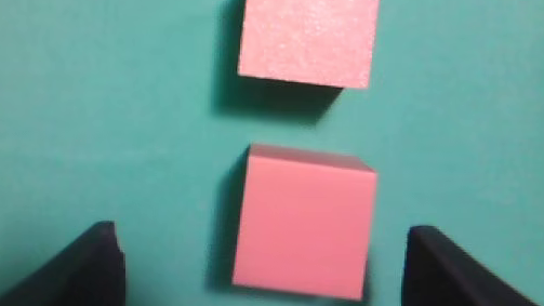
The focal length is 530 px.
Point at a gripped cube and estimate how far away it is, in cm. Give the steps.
Location: (308, 202)
Opposite edges: (241, 214), (370, 231)
Apparent size = sqrt((370 - 241)^2 + (231 - 214)^2) = 130 px
Physical size ≈ 2.9 cm
Depth = focal length * physical size / apparent size = 530 * 2.9 / 130 = 11.8 cm
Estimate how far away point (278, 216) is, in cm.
11.9
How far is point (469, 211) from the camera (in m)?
0.150
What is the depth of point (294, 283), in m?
0.120
